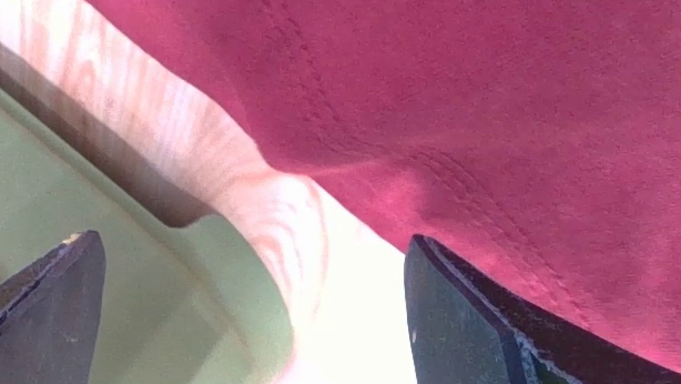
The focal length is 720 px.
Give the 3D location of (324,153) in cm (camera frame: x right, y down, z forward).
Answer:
(-0.4, -0.9, 16.0)

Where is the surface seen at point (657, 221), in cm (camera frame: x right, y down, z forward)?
(5.7, 0.5, 13.8)

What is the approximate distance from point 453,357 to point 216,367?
95 millimetres

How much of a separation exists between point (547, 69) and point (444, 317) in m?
0.046

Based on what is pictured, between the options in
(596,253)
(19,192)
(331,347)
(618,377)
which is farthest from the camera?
(331,347)

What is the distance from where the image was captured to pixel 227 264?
0.209 meters

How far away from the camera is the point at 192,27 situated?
0.162 m

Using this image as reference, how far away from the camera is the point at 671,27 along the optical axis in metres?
0.115

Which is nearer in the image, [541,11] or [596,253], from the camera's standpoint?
[541,11]

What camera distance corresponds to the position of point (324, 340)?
0.752 feet

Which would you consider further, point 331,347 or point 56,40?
point 331,347

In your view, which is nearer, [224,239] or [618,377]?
[618,377]

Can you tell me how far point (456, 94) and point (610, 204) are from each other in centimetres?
3.6

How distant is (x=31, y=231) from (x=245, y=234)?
0.207 feet

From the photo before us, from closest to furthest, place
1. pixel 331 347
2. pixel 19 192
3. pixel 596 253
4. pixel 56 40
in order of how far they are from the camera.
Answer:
pixel 596 253
pixel 19 192
pixel 56 40
pixel 331 347

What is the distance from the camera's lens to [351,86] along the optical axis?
146 millimetres

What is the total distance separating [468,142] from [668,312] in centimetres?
4.9

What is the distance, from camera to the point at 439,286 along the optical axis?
12.4 centimetres

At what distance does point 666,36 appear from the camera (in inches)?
4.57

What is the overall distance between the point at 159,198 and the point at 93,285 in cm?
9.3

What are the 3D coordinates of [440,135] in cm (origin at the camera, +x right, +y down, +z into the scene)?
(1.9, -1.1, 14.6)

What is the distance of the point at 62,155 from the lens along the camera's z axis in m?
0.195

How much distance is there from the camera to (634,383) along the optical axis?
8.0cm
